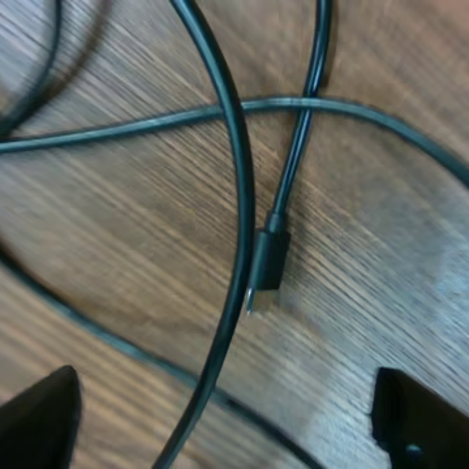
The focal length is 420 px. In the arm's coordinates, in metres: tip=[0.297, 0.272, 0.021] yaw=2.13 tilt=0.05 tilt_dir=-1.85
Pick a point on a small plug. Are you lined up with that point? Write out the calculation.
Small plug: at (272, 236)
Where the gripper would land: (237, 310)
Gap right in the picture ~ 0.009 m
Gap up in the picture ~ 0.025 m
Picture right, in the arm's axes = (cos(yaw), sin(yaw)) = (cos(2.13), sin(2.13)) = (-0.531, 0.848)
Picture up, in the arm's axes = (-sin(yaw), cos(yaw)) = (-0.848, -0.531)
Move = gap right * picture right + gap up * picture up = 0.009 * (-0.531, 0.848) + 0.025 * (-0.848, -0.531) = (-0.026, -0.006) m
Goal = tip + move = (0.297, 0.272) + (-0.026, -0.006) = (0.271, 0.266) m
Distance to move = sqrt((-0.026)**2 + (-0.006)**2) = 0.027 m
Lined up (within 0.02 m)? 0.027 >= 0.02, so no
